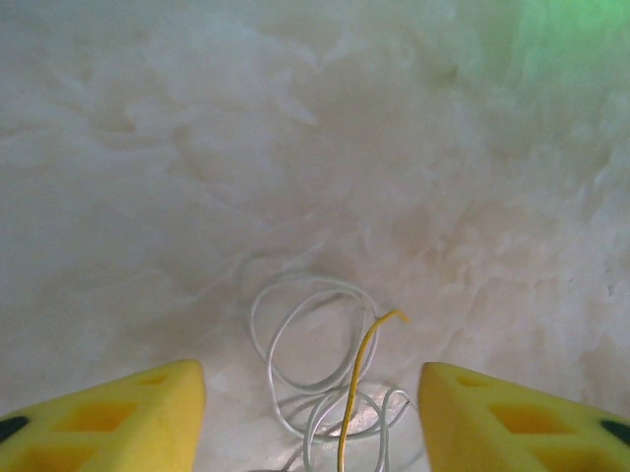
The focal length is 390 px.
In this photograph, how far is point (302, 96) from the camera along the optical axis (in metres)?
0.159

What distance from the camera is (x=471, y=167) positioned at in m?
0.189

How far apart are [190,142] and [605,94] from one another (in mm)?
251

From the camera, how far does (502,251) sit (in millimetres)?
192

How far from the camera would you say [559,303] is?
203mm

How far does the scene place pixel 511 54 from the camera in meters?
0.207

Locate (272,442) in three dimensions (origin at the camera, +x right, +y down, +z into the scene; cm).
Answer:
(-1.3, 7.5, 14.1)

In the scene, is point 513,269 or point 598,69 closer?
point 513,269

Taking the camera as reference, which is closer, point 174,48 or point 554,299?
point 174,48

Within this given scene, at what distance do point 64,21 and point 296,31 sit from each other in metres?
0.085

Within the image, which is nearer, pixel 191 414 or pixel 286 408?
pixel 191 414

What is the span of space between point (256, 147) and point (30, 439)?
11.5cm

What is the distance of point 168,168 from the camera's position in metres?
0.137

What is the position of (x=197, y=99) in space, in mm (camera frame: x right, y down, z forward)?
(-41, -52, 143)

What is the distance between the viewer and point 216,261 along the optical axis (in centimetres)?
14.0

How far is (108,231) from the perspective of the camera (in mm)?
128

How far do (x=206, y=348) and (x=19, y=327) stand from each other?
0.186 ft
